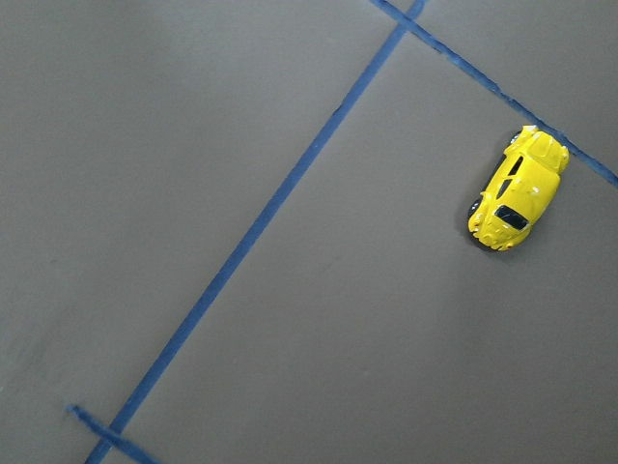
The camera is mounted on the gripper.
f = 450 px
Quick one: depth of point (278, 185)? I need it in m. Tell me briefly.
=> Close to 0.346 meters.
What's the distance to point (383, 230) from the camera position? I need it in m. Tell me briefly.
=> That's 0.353 meters.
Tell me the distance between the camera and point (129, 223). I need it in m. Tell me briefly.
=> Roughly 0.329 meters from the viewpoint.
Tell me if point (110, 372) is beyond 0.75 meters from the camera.
=> nope
What's the camera's distance to point (3, 435)? I need it in m. Tell me briefly.
=> The depth is 0.304 meters.
